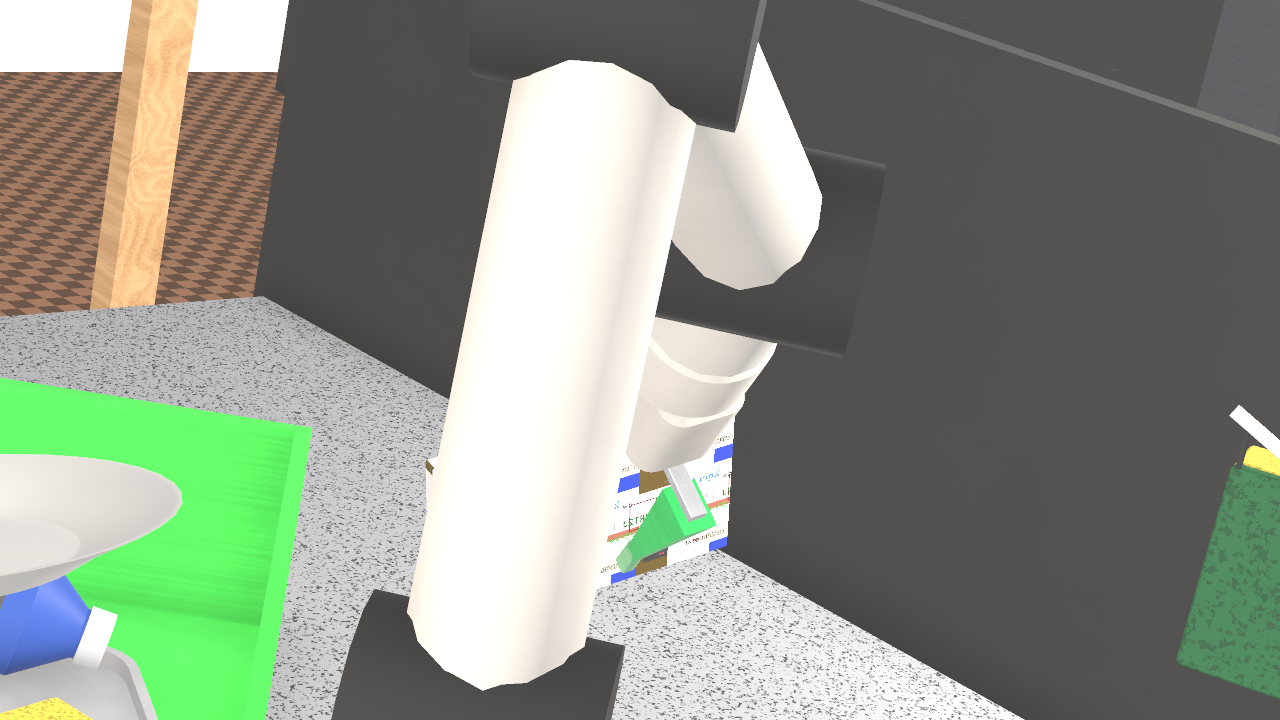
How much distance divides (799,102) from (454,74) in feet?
1.061

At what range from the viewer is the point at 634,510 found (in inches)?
53.58

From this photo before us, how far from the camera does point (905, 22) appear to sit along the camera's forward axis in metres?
1.503

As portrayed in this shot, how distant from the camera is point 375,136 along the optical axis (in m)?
1.856

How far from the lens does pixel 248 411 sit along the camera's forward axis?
1718 mm

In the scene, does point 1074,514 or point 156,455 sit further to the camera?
point 1074,514

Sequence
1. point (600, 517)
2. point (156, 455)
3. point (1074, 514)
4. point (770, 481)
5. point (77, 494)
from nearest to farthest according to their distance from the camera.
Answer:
point (600, 517) < point (77, 494) < point (156, 455) < point (1074, 514) < point (770, 481)

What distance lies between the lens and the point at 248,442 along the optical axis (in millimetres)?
1358

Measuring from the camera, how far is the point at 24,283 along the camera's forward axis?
4722 millimetres

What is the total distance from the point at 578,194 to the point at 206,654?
0.565m

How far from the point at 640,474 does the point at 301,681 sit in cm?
21.2

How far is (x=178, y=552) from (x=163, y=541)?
1.0 cm

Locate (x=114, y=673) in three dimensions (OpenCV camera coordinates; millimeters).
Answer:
(-270, 161, 1298)

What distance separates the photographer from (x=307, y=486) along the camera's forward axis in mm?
1609

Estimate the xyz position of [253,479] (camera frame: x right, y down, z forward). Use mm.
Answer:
(-209, 65, 1364)

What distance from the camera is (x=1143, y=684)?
4.668 feet

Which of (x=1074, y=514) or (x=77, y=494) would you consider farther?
(x=1074, y=514)

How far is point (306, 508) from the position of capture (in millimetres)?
1574

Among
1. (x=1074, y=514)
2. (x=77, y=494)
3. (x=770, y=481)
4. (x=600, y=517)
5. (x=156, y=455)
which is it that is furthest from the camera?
(x=770, y=481)

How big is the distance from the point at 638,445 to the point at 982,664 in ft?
1.204

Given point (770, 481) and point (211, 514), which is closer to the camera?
point (211, 514)

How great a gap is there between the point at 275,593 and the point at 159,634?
0.749 ft

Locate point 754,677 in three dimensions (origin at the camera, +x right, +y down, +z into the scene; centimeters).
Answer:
(6.7, 18.4, 146.5)
